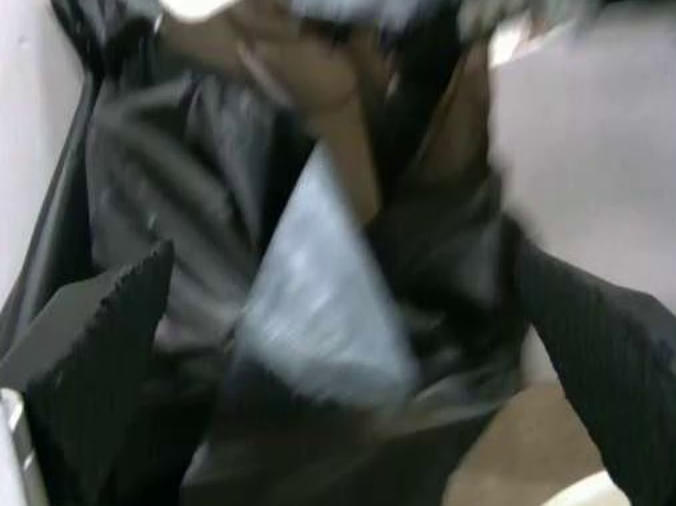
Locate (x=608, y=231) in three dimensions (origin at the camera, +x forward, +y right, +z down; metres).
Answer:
(0.598, 0.360, -0.022)

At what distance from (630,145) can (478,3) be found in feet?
1.462

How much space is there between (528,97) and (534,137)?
0.042 m

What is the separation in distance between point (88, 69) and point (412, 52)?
218mm

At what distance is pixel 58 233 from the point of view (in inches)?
9.10

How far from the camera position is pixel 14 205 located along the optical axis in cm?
24.4

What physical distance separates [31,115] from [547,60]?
558 millimetres

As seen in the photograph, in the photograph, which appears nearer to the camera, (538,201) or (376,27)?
(376,27)

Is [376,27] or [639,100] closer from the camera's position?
[376,27]

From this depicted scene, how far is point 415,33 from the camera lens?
21.7cm

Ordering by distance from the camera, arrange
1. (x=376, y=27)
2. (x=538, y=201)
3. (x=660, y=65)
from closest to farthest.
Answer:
(x=376, y=27) < (x=660, y=65) < (x=538, y=201)

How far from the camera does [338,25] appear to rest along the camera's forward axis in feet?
0.726

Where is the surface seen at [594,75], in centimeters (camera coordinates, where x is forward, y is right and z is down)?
(54.1, 30.8, -16.1)

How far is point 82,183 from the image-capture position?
0.245m

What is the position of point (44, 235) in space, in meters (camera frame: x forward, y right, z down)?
(0.228, -0.164, -0.008)

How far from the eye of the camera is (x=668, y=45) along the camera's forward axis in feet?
1.632

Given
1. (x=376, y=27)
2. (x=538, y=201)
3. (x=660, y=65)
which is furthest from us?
(x=538, y=201)

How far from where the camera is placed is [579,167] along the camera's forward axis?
58.7cm

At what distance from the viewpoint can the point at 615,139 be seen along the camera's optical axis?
1.822 feet

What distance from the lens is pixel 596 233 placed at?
1.992 ft

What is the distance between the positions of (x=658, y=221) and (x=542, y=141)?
0.506ft

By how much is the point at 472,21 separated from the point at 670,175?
1.530ft
